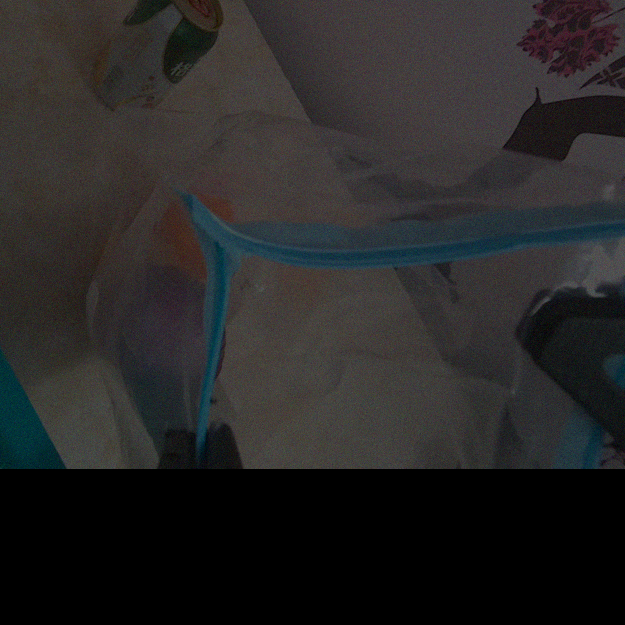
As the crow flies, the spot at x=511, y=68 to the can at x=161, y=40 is 17.0 inches.
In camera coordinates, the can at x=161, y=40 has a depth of 12.5 inches.
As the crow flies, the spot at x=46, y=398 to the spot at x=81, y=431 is 1.2 inches.
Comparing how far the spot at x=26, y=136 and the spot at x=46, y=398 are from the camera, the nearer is the spot at x=46, y=398.
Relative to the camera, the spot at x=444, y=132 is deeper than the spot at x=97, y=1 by 9.6 inches.
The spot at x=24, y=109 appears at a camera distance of 12.1 inches.
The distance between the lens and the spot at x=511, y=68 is 23.5 inches.
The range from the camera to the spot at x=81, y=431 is 10.8 inches.
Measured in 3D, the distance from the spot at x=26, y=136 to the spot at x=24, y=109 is 0.9 inches.
